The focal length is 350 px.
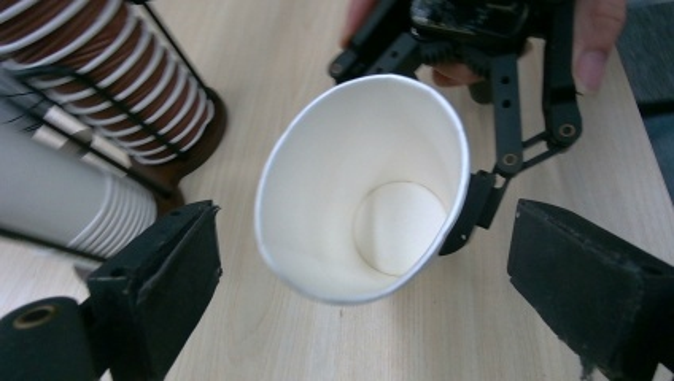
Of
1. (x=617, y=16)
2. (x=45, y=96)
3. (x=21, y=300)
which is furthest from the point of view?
(x=21, y=300)

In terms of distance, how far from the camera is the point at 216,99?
12.96 inches

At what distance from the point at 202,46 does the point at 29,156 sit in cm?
24.6

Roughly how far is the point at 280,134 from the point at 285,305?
5.76 inches

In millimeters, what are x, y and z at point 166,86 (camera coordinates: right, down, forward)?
(-133, -82, 267)

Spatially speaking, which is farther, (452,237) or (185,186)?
(185,186)

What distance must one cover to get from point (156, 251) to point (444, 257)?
0.183m

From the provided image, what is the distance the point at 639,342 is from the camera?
2.38 inches

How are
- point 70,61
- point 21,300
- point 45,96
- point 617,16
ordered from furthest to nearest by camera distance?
point 21,300
point 45,96
point 70,61
point 617,16

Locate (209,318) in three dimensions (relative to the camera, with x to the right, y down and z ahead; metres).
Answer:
(-0.090, 0.090, 0.242)

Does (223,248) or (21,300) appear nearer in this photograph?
(223,248)

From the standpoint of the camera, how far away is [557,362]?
177mm

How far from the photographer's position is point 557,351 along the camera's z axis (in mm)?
179

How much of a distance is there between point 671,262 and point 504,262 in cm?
8.1

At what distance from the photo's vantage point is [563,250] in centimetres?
7.5

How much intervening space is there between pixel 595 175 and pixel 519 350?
0.387ft

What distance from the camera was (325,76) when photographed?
0.319 meters

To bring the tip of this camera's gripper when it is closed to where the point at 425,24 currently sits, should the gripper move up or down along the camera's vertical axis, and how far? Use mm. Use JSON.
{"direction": "up", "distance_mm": 80}

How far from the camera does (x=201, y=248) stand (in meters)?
0.082

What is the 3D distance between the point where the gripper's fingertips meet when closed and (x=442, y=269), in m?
0.121

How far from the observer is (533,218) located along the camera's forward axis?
84 millimetres

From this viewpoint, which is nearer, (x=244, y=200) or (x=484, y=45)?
(x=484, y=45)

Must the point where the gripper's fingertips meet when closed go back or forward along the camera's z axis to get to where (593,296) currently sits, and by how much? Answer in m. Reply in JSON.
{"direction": "back", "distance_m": 0.046}

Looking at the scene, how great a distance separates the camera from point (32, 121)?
20.2cm

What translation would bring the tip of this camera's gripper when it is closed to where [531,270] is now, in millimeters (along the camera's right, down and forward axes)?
(39, 12, -29)

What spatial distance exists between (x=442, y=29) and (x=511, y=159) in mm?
62

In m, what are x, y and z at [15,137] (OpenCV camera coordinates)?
(-0.190, -0.032, 0.202)
